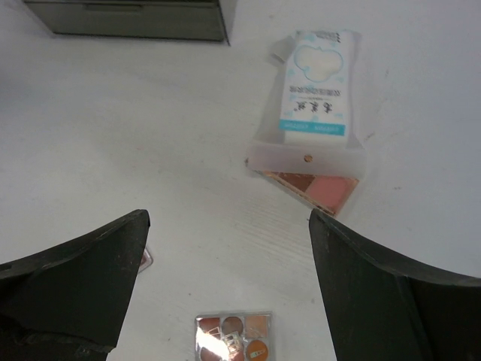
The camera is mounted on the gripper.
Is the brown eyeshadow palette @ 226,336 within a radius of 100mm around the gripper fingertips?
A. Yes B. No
B.
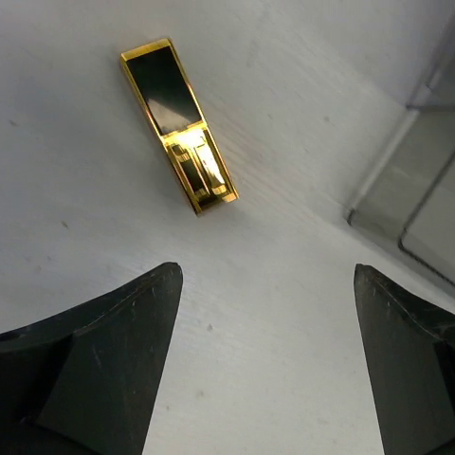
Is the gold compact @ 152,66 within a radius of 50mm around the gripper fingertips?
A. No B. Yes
A.
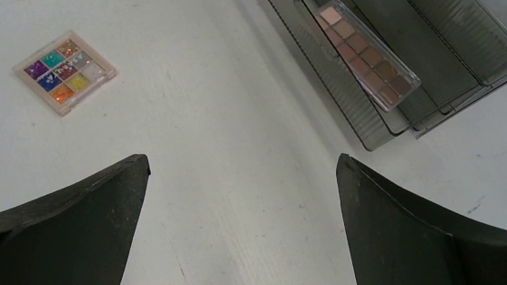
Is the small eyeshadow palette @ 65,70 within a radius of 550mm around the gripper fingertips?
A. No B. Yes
B.
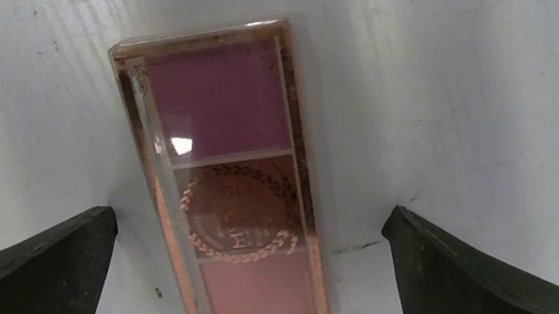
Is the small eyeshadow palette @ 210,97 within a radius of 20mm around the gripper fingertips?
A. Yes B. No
B.
